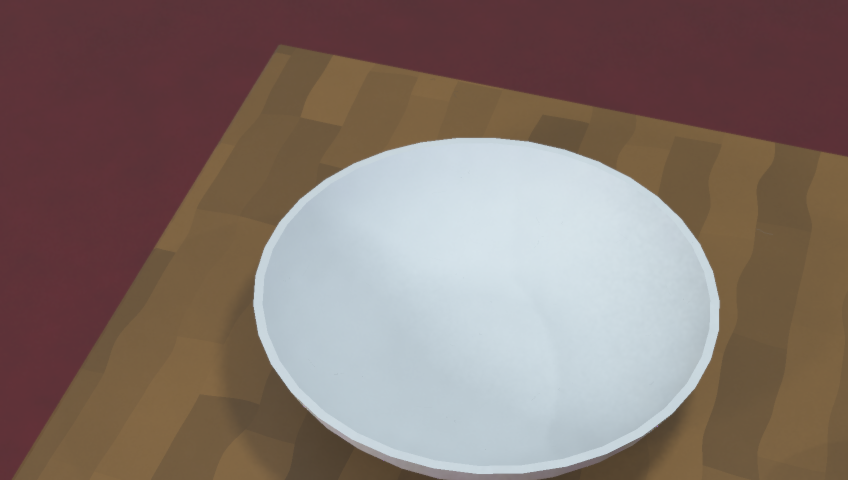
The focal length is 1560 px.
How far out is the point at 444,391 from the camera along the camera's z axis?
533 mm

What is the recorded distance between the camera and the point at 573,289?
0.56 meters

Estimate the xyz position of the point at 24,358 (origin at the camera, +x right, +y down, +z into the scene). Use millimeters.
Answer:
(-406, 120, 1588)

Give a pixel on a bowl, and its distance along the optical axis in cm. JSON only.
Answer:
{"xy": [486, 308], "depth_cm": 56.1}

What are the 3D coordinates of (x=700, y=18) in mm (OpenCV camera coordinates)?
(358, -287, 2023)

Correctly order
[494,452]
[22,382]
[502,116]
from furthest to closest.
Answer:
[22,382] > [502,116] > [494,452]

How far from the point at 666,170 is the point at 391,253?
12.5 centimetres

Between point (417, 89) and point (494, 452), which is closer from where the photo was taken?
point (494, 452)

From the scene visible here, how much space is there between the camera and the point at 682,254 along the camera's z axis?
1.770 ft

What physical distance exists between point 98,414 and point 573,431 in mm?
160

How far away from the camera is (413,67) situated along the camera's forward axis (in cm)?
194.1

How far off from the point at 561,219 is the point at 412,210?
5.5cm

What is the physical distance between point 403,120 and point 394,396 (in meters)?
0.15

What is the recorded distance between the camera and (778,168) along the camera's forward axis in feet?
2.05

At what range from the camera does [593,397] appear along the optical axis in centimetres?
53.1

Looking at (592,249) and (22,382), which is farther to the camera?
(22,382)

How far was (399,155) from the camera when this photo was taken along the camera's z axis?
568mm

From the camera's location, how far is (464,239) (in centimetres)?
57.7
